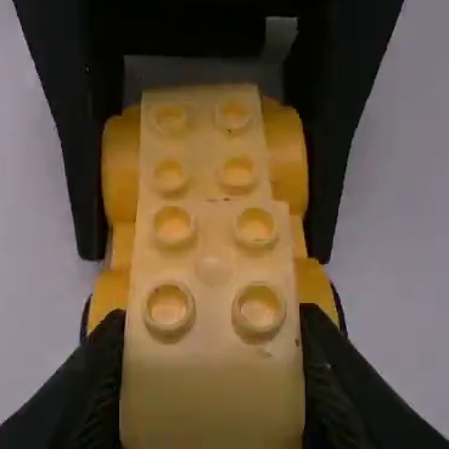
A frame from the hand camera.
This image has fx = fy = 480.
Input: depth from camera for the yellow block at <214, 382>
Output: 8.4 centimeters
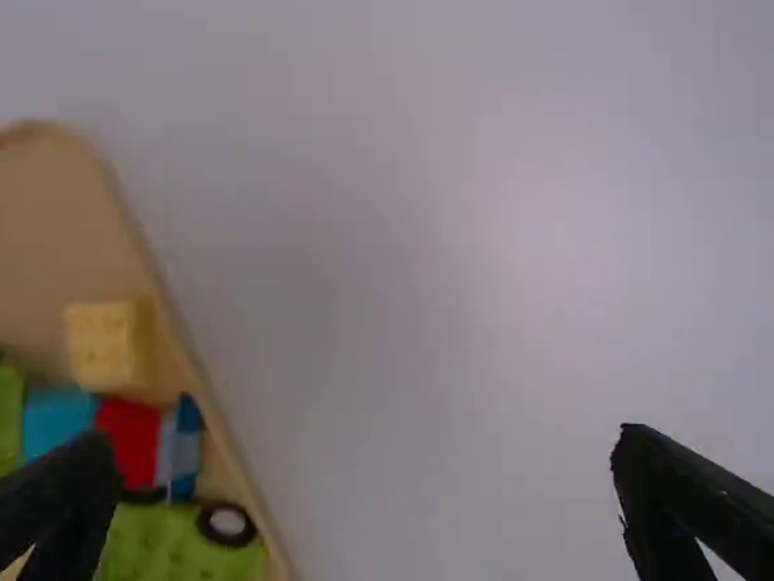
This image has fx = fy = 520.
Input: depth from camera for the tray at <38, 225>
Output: 26.1 centimeters
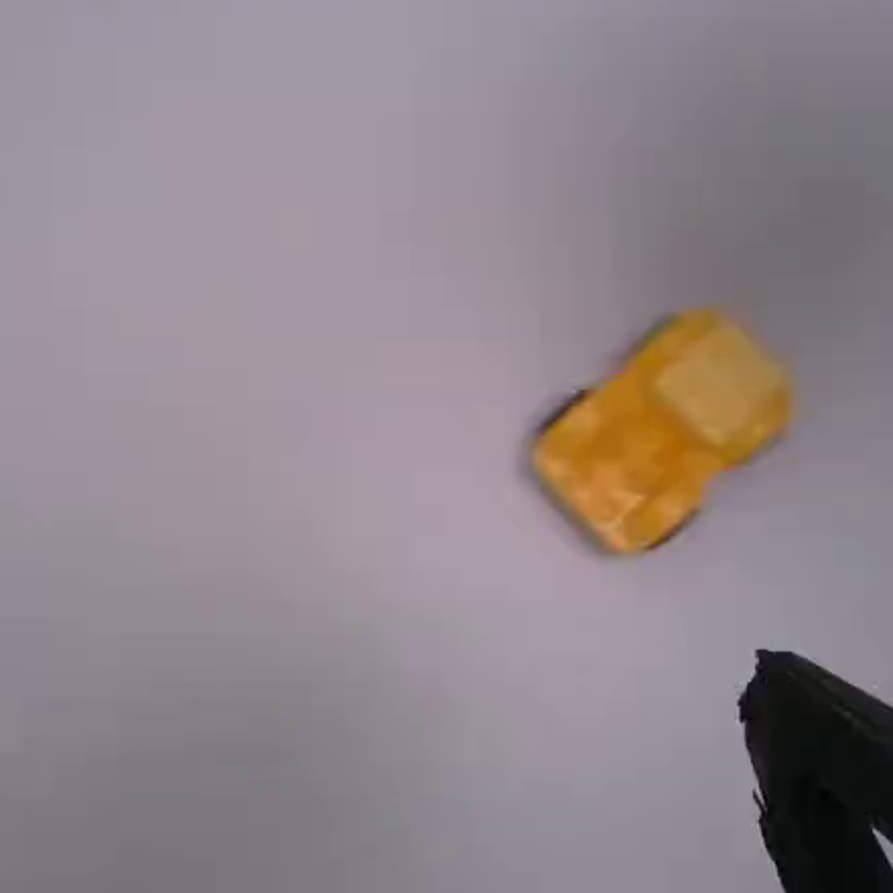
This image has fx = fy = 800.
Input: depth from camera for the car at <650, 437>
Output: 28.9 centimeters
